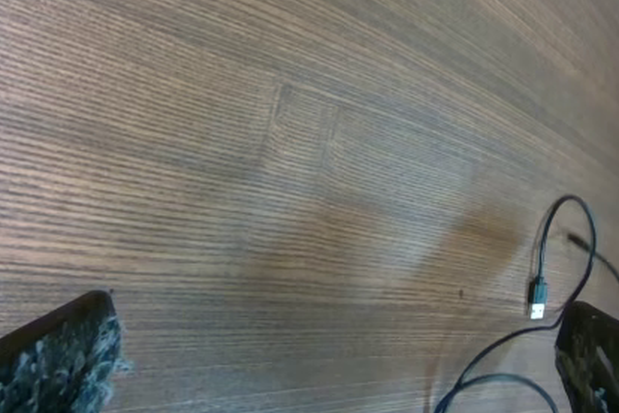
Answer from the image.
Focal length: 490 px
how far is the small plug at (539, 288) in front of gripper along the direction its pointing
Give it in inches. No need to be exact. Use a full sentence.
Depth-wise, along the approach, the small plug at (539, 288) lies in front of the fingers by 10 inches.
Should you shift left or right to be lined up with the small plug at (539, 288)? Use a full sentence.
Relative to the gripper, the small plug at (539, 288) is on the right.
